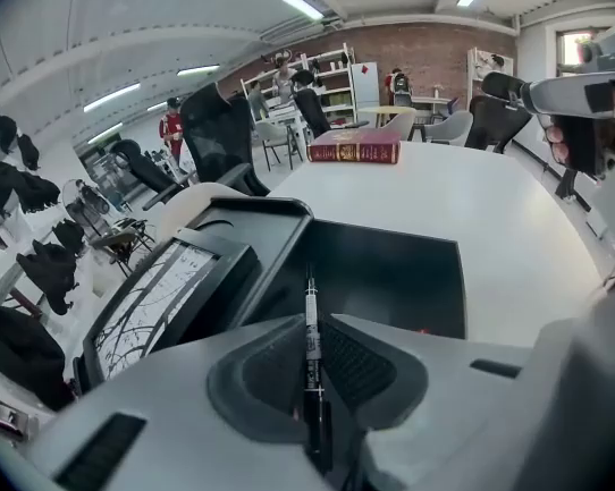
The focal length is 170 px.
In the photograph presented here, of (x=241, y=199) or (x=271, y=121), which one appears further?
(x=271, y=121)

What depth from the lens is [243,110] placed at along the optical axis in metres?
0.66

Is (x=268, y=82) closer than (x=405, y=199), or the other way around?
(x=405, y=199)

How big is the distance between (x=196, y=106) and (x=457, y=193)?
112.6 cm

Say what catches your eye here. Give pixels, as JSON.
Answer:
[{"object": "box", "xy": [397, 280]}]

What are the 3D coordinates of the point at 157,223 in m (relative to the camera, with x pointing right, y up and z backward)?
(-0.416, 0.053, -0.381)

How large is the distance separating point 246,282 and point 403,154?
44.2 cm

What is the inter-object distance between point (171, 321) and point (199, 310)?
0.065 ft

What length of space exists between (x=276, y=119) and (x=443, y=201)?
264.8 cm

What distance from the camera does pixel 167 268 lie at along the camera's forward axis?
11.5 cm

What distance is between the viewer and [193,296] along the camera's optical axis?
0.09 m

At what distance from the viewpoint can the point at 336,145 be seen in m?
0.35

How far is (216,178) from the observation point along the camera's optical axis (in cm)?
91.3

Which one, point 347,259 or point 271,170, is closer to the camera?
point 347,259

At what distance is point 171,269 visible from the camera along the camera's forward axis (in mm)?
113

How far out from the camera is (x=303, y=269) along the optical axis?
5.92 inches

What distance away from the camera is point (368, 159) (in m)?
0.34

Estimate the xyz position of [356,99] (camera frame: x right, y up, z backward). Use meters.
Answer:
(1.068, 3.137, -2.853)
